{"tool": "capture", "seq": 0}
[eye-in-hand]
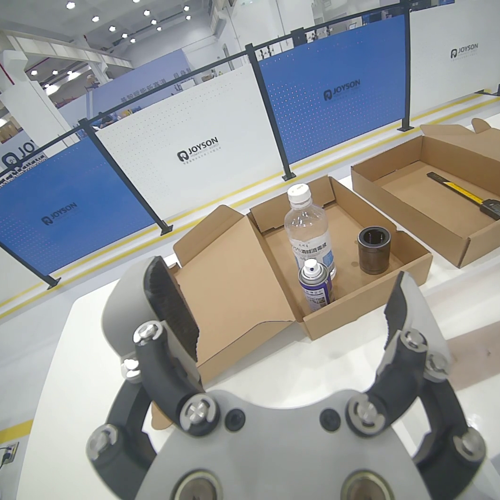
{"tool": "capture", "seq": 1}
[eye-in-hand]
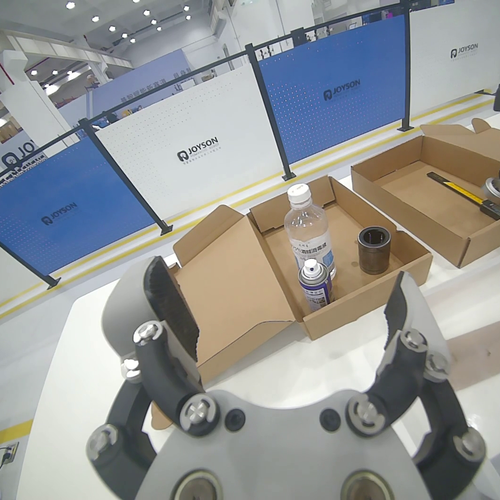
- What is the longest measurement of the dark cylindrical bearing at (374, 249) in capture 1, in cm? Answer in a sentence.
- The object referred to as the dark cylindrical bearing at (374, 249) in capture 1 is roughly 8.3 cm long.
